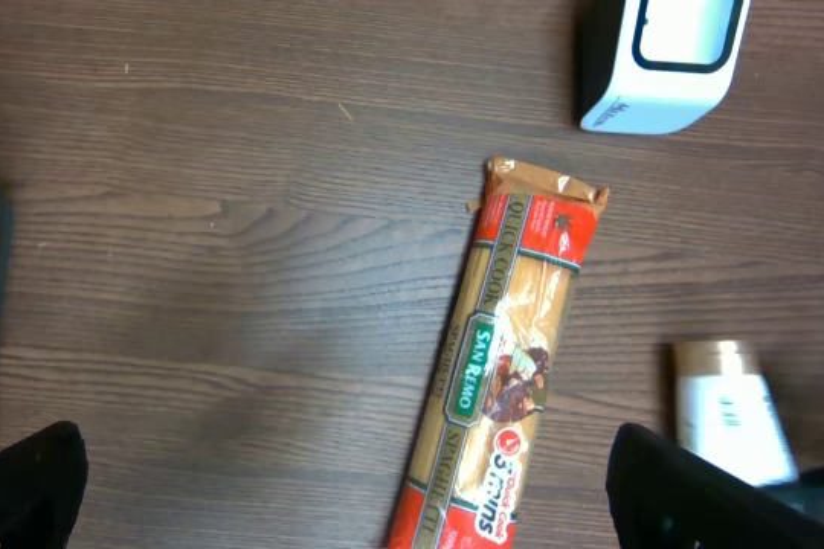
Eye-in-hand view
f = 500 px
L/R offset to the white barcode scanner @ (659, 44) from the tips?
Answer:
Right by 224 mm
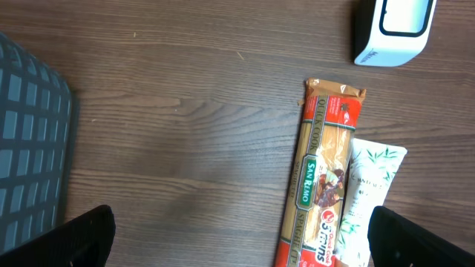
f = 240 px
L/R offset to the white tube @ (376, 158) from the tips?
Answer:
Right by 208 mm
